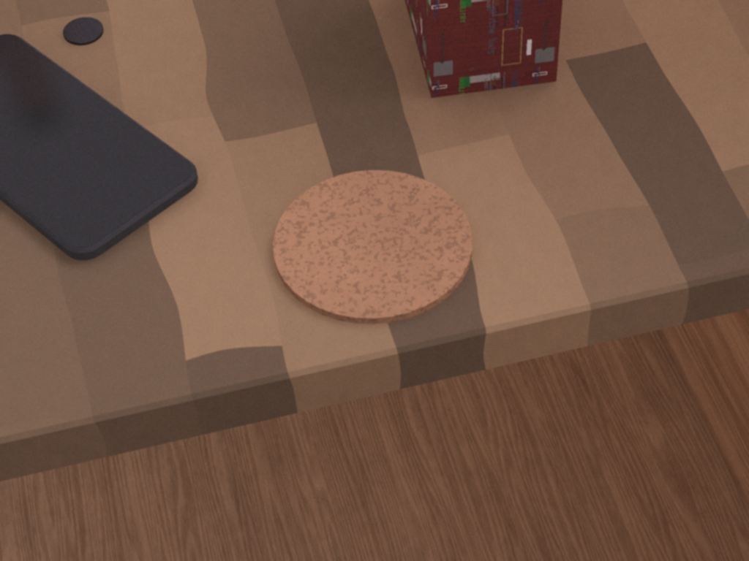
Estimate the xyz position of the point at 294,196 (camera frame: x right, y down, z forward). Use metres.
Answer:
(-0.038, -0.040, 0.704)

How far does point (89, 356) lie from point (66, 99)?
0.158 metres

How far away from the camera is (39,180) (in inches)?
27.76

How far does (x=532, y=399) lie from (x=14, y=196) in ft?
3.101

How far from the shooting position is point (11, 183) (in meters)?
0.704

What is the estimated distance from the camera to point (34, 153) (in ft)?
2.353

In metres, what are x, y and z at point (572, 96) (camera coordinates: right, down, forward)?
(0.098, -0.092, 0.742)

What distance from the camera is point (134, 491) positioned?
59.44 inches

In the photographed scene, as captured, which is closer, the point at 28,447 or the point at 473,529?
the point at 28,447

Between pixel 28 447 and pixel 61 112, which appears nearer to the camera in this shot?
pixel 28 447

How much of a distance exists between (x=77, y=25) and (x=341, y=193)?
0.631ft

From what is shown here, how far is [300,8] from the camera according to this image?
31.26 inches

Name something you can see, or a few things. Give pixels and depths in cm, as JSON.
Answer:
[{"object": "coaster", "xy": [372, 247], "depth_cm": 67.6}]

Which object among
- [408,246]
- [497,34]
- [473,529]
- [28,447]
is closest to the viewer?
[28,447]

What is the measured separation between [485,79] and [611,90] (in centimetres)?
6.4

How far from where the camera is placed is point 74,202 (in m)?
0.695

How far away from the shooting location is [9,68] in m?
0.758

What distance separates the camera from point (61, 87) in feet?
2.452
